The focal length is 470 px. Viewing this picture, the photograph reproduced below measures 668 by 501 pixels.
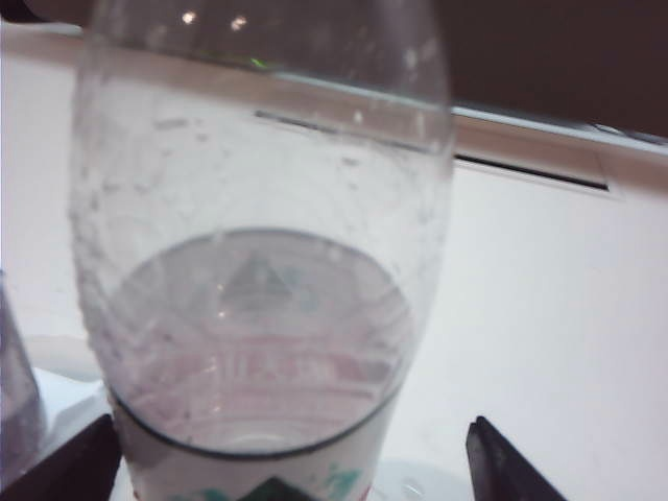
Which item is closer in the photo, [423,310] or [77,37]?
[423,310]

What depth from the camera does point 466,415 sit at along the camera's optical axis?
23.4 centimetres

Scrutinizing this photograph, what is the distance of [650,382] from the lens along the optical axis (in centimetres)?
26.5

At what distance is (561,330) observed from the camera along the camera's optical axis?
0.959 ft

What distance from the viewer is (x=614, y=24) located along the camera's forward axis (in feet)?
1.587

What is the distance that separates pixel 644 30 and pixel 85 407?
578 mm

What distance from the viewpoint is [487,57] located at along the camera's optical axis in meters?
0.538

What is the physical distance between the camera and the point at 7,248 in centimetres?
29.8

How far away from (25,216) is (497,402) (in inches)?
12.74

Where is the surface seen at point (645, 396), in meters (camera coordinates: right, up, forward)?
(0.165, -0.079, 0.256)

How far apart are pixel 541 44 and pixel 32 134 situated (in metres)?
0.514

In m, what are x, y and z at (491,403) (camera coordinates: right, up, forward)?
(0.076, -0.078, 0.241)

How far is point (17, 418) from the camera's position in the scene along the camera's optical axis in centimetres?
17.2

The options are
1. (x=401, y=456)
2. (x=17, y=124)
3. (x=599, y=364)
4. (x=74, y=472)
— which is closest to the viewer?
(x=74, y=472)

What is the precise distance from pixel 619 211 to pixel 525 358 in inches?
9.31

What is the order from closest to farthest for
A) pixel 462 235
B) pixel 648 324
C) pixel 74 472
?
pixel 74 472 → pixel 648 324 → pixel 462 235

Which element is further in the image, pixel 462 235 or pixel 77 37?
pixel 77 37

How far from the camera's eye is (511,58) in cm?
53.1

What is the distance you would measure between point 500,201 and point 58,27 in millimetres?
706

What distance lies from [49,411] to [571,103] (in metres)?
0.563

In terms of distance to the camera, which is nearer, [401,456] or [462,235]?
[401,456]

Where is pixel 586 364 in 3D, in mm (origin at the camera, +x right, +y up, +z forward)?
(139, -66, 270)

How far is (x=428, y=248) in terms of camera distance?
34.4cm
